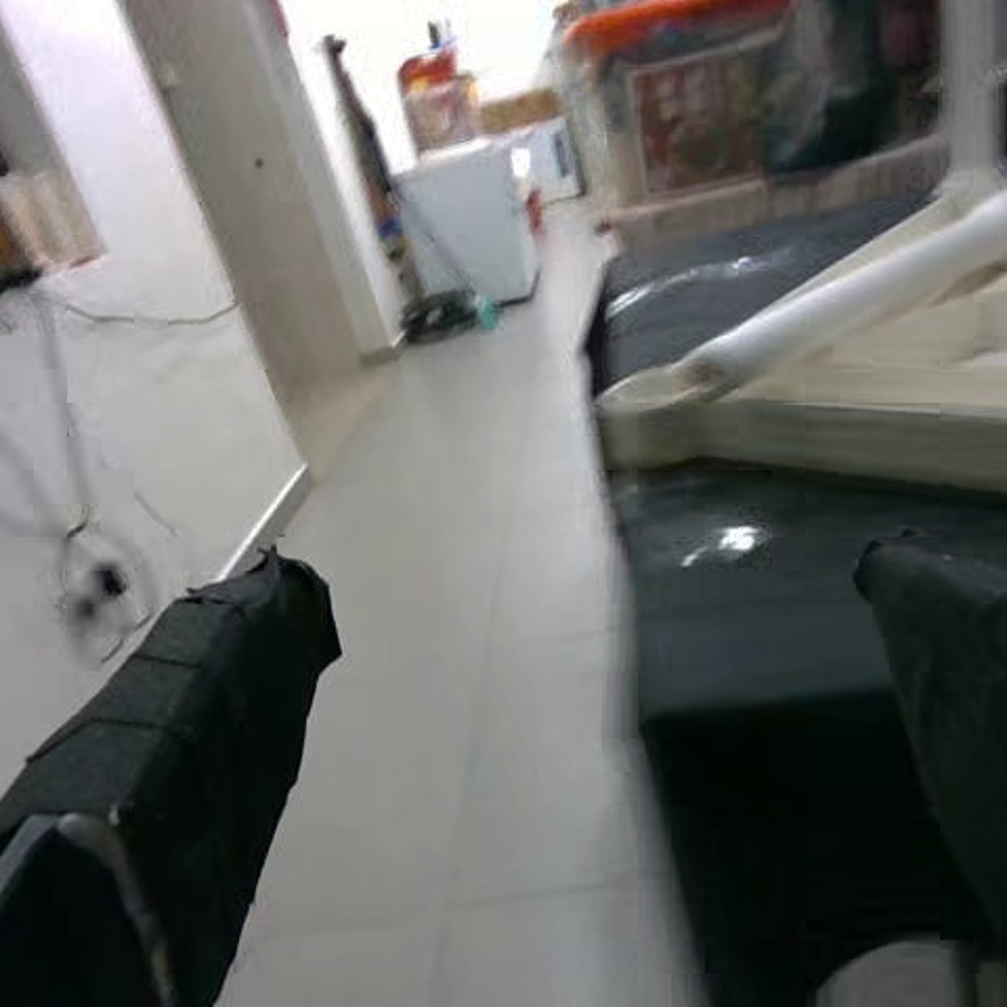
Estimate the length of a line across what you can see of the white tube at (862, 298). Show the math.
Real size ≈ 2.7 cm
Edge pixels: (849, 272), (874, 321)
Apparent size = sqrt((874 - 849)^2 + (321 - 272)^2) = 55 px
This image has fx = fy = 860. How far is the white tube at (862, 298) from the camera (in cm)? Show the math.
Depth = focal length * real size / apparent size = 860 * 2.7 / 55 = 42.2 cm
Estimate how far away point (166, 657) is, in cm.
7.5
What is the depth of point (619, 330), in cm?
71.7
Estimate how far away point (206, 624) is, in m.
0.080
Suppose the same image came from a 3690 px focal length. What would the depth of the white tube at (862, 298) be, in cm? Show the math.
Depth = focal length * real size / apparent size = 3690 * 2.7 / 55 = 181.1 cm
